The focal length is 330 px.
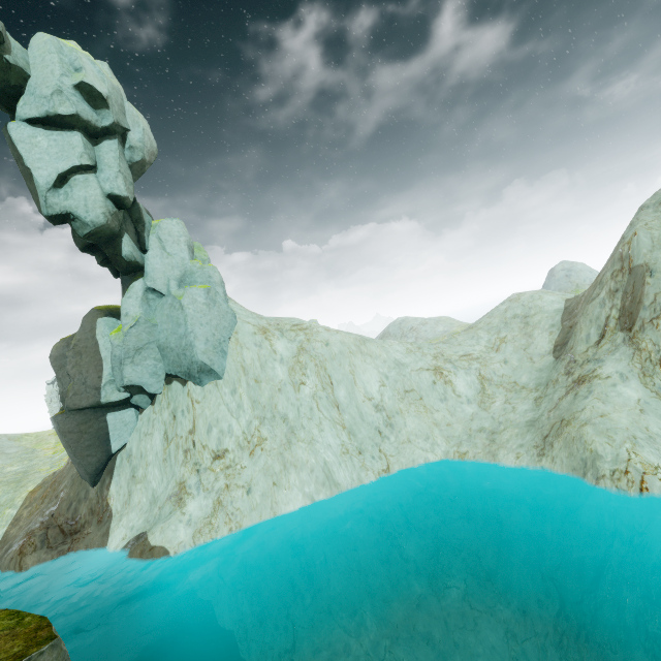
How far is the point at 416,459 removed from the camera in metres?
18.8

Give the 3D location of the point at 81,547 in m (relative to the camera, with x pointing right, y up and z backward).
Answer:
(-14.93, -13.01, -19.78)

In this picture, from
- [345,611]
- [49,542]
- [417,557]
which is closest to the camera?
[345,611]

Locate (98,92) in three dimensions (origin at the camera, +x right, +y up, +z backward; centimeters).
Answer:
(-1231, 1264, -1755)

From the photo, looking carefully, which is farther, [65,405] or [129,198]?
[65,405]

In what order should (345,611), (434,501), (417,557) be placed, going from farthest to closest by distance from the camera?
(434,501) > (417,557) > (345,611)

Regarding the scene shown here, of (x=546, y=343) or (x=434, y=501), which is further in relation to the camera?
(x=546, y=343)

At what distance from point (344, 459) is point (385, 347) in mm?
8645

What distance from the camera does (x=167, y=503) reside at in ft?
61.7

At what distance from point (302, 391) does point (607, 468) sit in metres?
15.0

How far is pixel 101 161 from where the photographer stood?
18.3 metres

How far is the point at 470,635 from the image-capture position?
13.4 meters

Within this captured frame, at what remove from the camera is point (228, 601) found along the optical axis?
1498cm

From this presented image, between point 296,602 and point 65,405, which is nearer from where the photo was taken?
point 296,602

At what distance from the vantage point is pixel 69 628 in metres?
16.1

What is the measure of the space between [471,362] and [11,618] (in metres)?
22.5

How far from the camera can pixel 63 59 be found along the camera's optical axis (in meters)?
17.3

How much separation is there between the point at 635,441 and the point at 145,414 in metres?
26.0

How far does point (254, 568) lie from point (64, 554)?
42.5 ft

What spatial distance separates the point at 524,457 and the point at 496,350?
28.0 feet

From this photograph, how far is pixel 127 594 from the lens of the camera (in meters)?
15.8

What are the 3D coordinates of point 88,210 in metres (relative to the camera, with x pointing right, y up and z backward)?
(-12.89, 6.41, -17.59)

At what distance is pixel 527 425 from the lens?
664 inches
